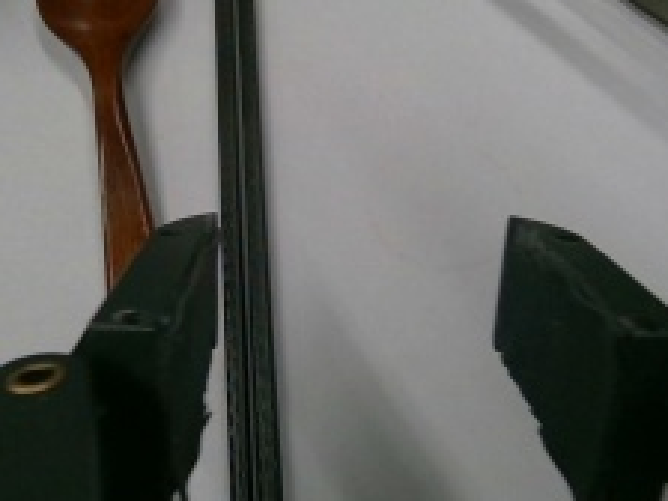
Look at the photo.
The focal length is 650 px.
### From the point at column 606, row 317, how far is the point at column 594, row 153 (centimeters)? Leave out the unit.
11.2

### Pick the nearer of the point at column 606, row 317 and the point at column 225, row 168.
point at column 606, row 317

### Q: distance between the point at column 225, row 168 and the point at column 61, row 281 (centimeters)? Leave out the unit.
5.1

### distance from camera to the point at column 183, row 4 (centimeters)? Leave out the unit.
21.2

